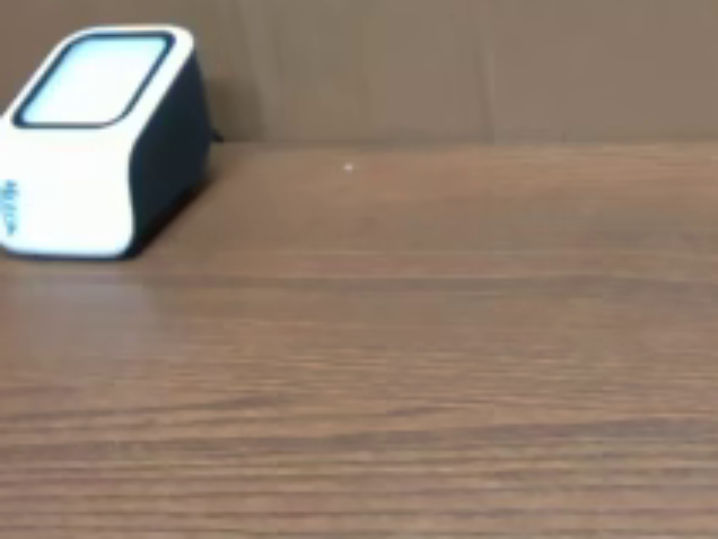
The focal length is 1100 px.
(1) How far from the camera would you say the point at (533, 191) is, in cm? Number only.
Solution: 58.2
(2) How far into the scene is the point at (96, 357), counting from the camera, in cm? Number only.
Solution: 50.5
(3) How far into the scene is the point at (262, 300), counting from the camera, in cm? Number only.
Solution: 52.7
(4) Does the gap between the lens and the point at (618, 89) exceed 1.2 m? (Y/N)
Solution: N
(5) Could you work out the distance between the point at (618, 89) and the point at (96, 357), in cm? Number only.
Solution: 31.5
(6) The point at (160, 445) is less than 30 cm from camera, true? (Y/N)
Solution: N
